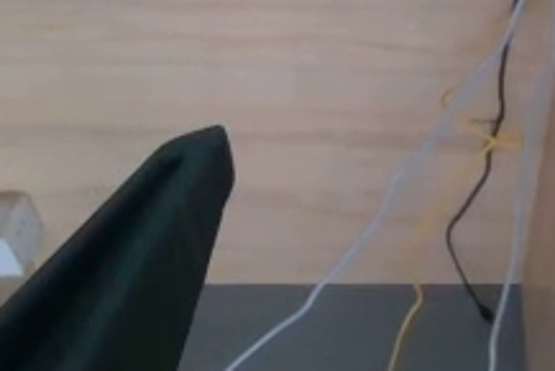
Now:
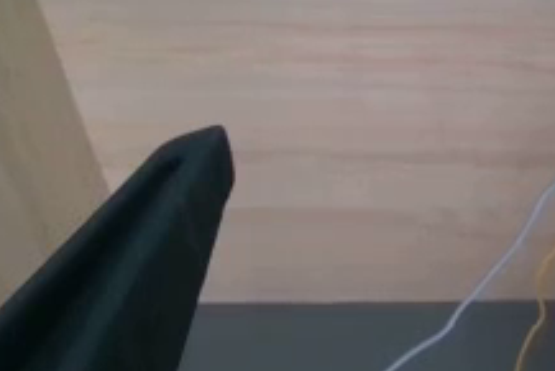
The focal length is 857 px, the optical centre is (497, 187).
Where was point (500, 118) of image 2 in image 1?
[365, 97]
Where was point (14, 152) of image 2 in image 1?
out of view
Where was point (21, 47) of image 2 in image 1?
out of view
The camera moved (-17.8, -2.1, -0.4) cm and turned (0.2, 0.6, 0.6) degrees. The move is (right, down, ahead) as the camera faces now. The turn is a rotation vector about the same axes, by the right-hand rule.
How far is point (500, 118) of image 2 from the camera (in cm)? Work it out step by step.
In image 1: (365, 97)
Lens distortion: small
Corrected for the turn = (365, 97) rotated by (-0.2, -0.6, -0.6) degrees = (355, 101)
Parallax in x = 355 - 500 = -145 px
Pixels from centre = 355 - 497 = -142 px
Depth = (focal length * move right - pixels from centre * move ahead) / parallax = (857 * (-17.8) - (-142) * (-0.4)) / (-145) = (-15254.6 - 56.8) / (-145) = -15311.4 / (-145) = 105.6 cm
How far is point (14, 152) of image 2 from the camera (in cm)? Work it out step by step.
In image 1: out of view, so can't triangulate
Depth ~ 85.6 cm
